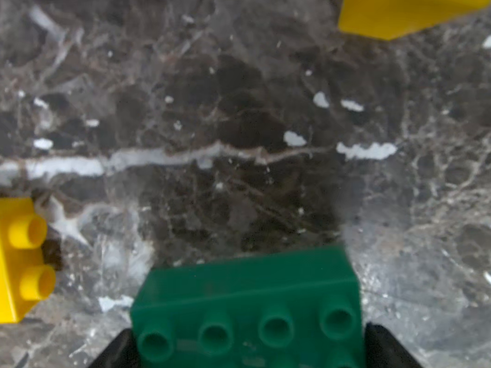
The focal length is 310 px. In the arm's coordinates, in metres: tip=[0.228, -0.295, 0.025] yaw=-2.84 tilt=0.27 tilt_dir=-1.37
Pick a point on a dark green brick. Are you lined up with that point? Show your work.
Dark green brick: pixel (244, 302)
Going straight down, the gripper lands at: (248, 339)
Gap right in the image: about -0.001 m
Gap up in the image: about 0.017 m
Image right, in the arm's axes = (cos(yaw), sin(yaw)) = (cos(-2.84), sin(-2.84)) = (-0.955, -0.297)
Image up, in the arm's axes = (-sin(yaw), cos(yaw)) = (0.297, -0.955)
Move = gap right * image right + gap up * image up = -0.001 * (-0.955, -0.297) + 0.017 * (0.297, -0.955) = (0.006, -0.016) m
New position = tip + move = (0.228, -0.295) + (0.006, -0.016) = (0.234, -0.311) m
Distance to move = sqrt(0.006^2 + (-0.016)^2) = 0.017 m
Lined up (within 0.02 m)? 0.017 < 0.02, so yes
